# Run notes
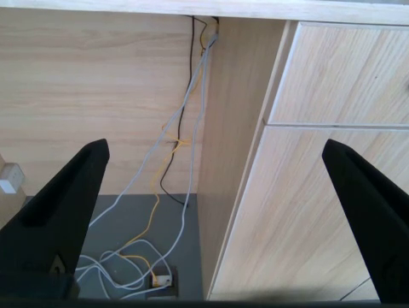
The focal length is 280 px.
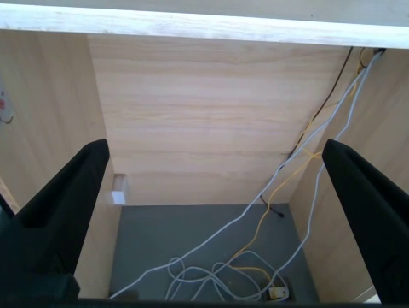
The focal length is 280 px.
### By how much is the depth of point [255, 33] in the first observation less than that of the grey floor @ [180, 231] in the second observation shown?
0.751 m

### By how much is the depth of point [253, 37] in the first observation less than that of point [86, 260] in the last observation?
0.333 m

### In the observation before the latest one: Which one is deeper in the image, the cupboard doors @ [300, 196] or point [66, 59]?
Point [66, 59]

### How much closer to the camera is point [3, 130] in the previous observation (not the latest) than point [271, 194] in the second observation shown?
0.286 m

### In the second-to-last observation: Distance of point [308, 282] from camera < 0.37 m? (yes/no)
No

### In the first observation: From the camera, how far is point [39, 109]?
0.919 m

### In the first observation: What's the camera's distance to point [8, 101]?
0.886 m

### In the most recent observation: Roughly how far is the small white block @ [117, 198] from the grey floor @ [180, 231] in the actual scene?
0.293 m

